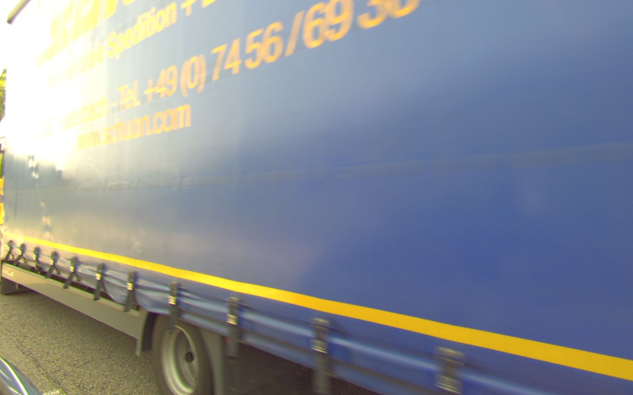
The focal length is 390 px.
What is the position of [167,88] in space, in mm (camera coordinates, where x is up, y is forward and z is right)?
(684, 2549, -965)

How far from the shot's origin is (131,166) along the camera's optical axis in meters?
2.86

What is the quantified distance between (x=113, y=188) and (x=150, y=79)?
2.91ft

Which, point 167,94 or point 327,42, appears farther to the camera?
point 167,94

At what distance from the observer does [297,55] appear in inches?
61.4

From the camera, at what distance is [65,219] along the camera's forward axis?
3712 mm

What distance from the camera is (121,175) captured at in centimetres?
292

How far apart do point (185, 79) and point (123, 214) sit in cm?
115

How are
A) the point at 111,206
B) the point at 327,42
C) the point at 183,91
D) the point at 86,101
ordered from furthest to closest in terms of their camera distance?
the point at 86,101, the point at 111,206, the point at 183,91, the point at 327,42

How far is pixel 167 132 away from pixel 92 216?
125 centimetres

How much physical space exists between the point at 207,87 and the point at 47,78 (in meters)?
3.08

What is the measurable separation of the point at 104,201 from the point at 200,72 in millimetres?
1563

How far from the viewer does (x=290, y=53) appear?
158 centimetres

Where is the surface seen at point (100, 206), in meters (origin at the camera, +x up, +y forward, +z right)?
(-0.06, 3.14, -1.70)

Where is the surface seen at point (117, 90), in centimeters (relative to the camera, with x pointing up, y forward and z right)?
(79, 303, -152)

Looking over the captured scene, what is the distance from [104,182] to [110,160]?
167 mm

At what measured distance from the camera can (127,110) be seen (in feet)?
9.50

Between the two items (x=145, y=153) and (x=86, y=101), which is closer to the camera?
(x=145, y=153)

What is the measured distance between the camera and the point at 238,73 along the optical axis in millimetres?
2105

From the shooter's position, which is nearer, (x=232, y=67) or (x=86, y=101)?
(x=232, y=67)

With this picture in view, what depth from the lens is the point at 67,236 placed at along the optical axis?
3.65 metres

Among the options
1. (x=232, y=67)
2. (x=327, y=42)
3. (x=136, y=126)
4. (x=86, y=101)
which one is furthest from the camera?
(x=86, y=101)

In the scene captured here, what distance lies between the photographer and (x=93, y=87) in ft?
10.8
